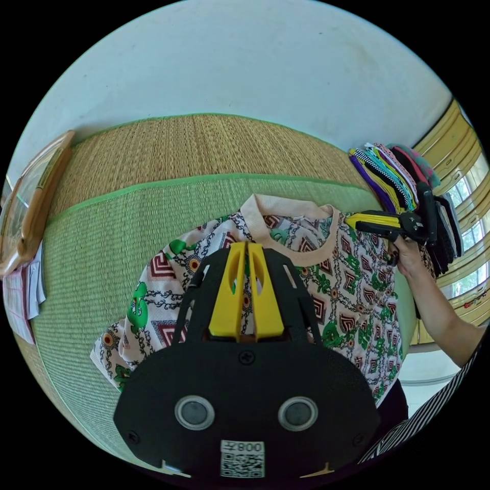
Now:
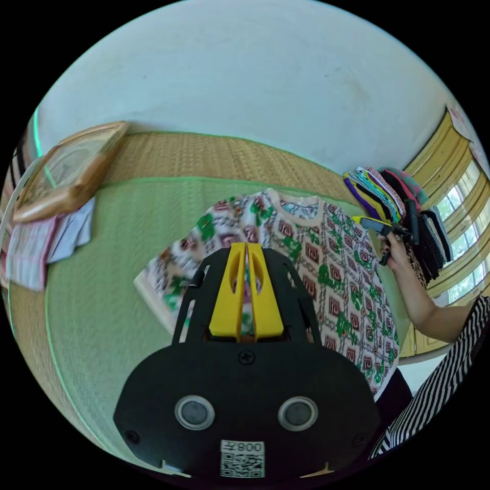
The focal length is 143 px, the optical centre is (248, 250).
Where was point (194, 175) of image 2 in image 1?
[136, 183]
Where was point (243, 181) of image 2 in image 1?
[209, 176]
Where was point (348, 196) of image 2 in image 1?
[356, 178]
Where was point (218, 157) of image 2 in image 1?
[175, 146]
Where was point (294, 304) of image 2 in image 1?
on the gripper
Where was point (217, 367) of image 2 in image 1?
on the gripper
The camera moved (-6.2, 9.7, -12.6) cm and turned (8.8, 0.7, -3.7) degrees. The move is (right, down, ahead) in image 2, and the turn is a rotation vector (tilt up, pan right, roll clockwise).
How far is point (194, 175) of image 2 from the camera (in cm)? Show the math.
Match in image 1: (136, 183)
Lens distortion: too large to triangulate
Depth ≈ 35.1 cm
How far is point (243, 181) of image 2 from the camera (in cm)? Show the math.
Match in image 1: (209, 176)
Lens distortion: too large to triangulate
Depth ≈ 40.6 cm
